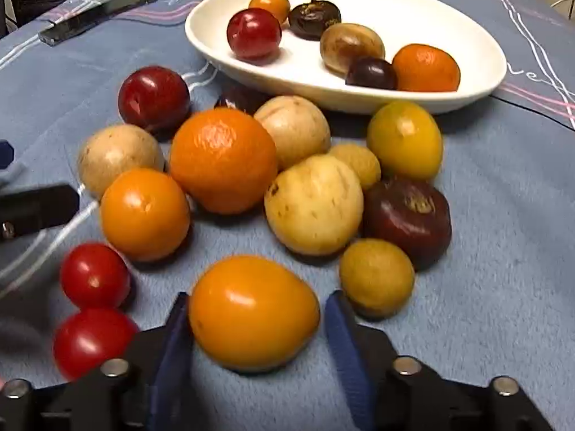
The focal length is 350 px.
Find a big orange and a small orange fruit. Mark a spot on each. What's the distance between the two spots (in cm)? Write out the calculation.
Big orange: at (224, 161), depth ≈ 13.0 cm
Small orange fruit: at (253, 313), depth ≈ 9.5 cm
Gap in the image plane ≈ 4.9 cm
Depth gap = 13.0 - 9.5 = 3.5 cm
Straight-line distance = √(gap in the image plane² + depth gap²) = √(4.9² + 3.5²) = 6.0 cm
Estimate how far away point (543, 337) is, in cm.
10.3
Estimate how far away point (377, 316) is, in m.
0.117
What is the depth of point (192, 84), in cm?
22.5
